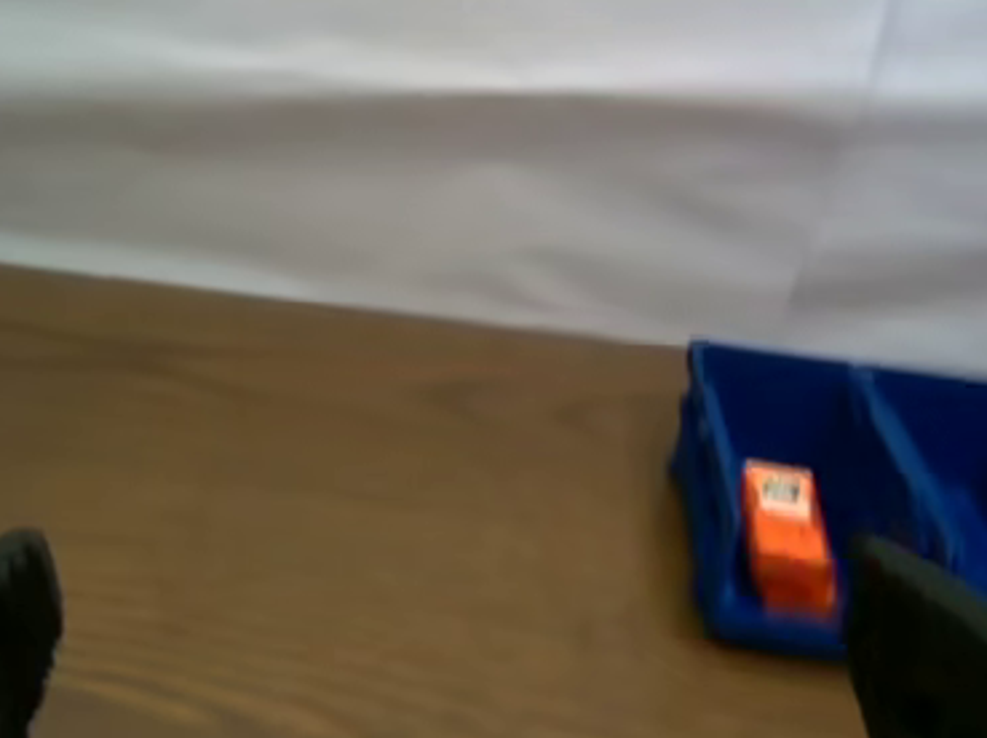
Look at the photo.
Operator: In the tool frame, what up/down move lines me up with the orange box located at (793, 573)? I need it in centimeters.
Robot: 24 cm down
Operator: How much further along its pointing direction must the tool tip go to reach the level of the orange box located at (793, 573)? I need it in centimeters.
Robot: approx. 25 cm
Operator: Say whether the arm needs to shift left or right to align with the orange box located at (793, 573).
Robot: right
